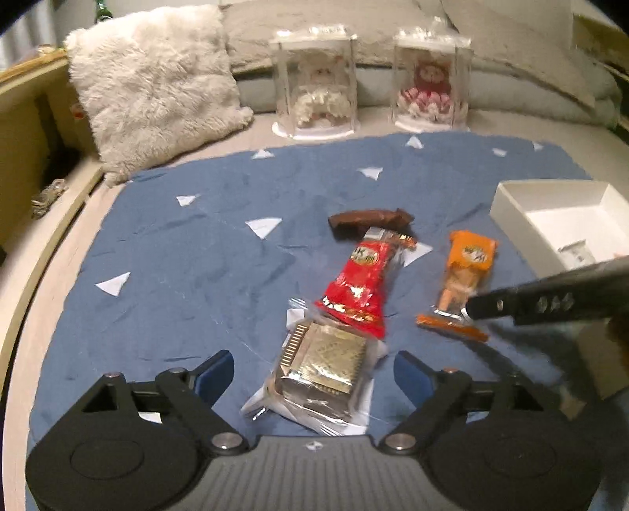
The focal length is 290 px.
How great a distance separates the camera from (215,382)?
11.6cm

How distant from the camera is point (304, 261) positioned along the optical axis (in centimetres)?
28.6

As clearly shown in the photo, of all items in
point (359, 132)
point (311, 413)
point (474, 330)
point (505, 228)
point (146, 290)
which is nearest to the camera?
point (311, 413)

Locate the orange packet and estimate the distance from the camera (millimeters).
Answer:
(466, 276), 235 millimeters

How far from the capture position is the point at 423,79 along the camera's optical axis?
50.9 cm

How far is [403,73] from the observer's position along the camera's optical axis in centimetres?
52.1

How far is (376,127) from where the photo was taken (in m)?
0.57

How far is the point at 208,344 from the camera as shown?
22.3 cm

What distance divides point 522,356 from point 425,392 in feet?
0.57

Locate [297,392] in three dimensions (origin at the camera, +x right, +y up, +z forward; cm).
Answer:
(-1.1, -6.6, 17.8)

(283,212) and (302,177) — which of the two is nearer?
(283,212)

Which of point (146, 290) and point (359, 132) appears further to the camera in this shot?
point (359, 132)

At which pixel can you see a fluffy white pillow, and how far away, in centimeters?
(158,89), 38.2 centimeters

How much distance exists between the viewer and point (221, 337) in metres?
0.23

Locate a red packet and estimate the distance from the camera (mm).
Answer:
[359,284], 239 mm

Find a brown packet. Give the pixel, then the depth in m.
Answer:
(369, 220), 0.294 m

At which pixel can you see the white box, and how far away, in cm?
[561, 220], 30.9 cm

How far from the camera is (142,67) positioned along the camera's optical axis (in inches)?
13.41

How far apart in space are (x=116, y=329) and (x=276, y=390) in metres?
0.16

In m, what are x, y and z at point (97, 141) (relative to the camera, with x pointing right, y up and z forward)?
(-0.400, 0.272, 0.383)

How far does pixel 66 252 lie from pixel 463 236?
1.667 feet

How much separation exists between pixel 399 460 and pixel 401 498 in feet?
0.04
